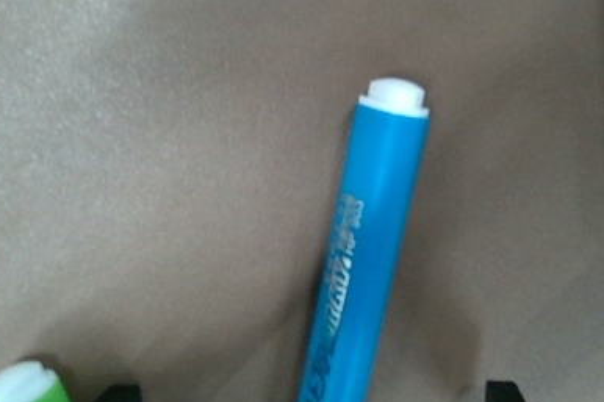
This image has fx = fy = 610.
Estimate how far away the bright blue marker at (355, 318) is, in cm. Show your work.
Real size ≈ 1.5 cm
Endpoints: (314, 309), (382, 324)
Apparent size = √((382 - 314)² + (324 - 309)²) = 70 px
Distance from the camera = focal length · real size / apparent size = 610 · 1.5 / 70 = 13.1 cm
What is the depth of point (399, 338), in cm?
14.8
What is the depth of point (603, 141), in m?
0.143
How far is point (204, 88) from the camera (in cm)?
13.1
